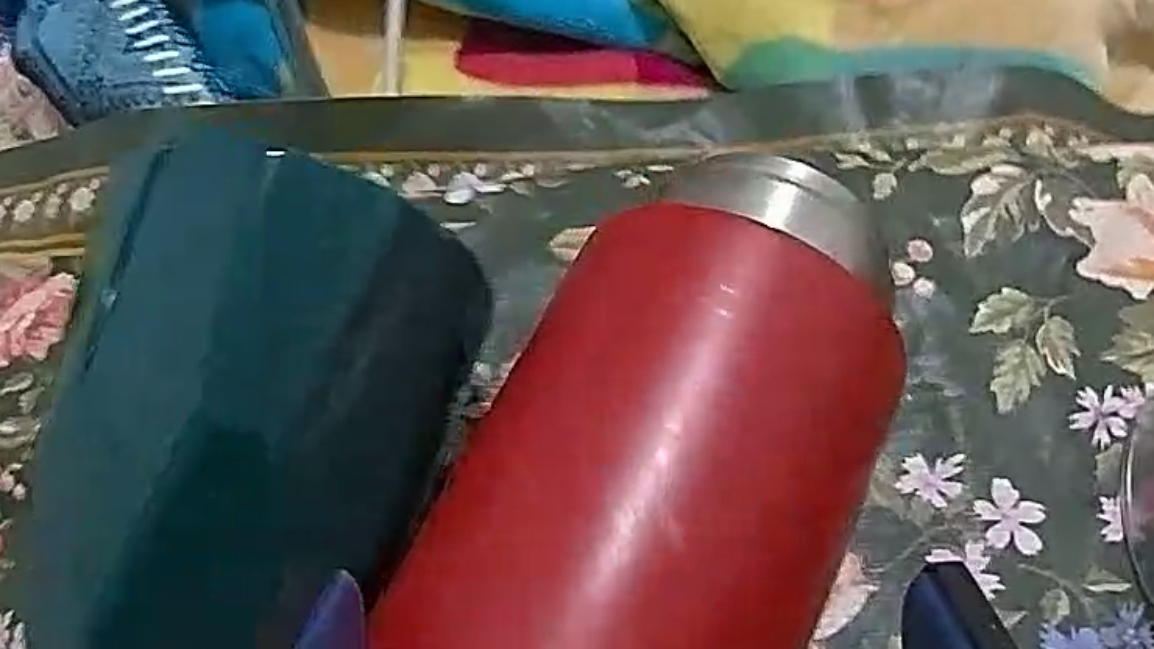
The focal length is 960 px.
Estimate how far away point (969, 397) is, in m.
0.188
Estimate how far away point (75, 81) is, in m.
0.363
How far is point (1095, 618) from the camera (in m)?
0.164
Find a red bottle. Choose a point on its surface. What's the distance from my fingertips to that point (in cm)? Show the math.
Where the fingertips would meet: pixel (635, 584), depth ≈ 13.1 cm
Red bottle: pixel (594, 627), depth ≈ 11.4 cm
Forward = object depth − fingertip depth = 11.4 − 13.1 = -1.7 cm
Right of the fingertips ≈ -0.5 cm
Down from the fingertips ≈ 0.1 cm
Distance = √(forward² + right² + down²) = √((-1.7)² + (-0.5)² + 0.1²) = 1.8 cm
